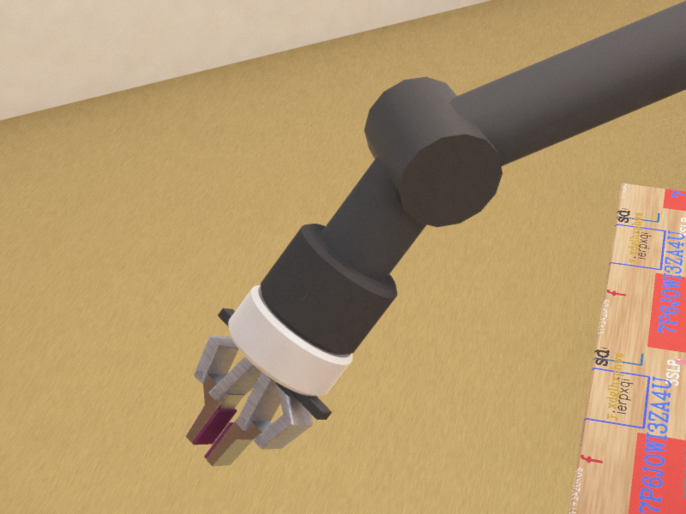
Q: Which is farther out, the spot at pixel (667, 418) or the spot at pixel (128, 133)? Reply in plain English.
A: Looking at the spot at pixel (667, 418) and the spot at pixel (128, 133), the one further back is the spot at pixel (128, 133).
Q: Is the spot at pixel (615, 180) nearer the camera than the spot at pixel (559, 49) is? Yes or no?
A: Yes
Q: which is nearer, the spot at pixel (307, 319) or the spot at pixel (643, 363)
Reply in plain English.
A: Between the spot at pixel (307, 319) and the spot at pixel (643, 363), the one more in the foreground is the spot at pixel (307, 319).
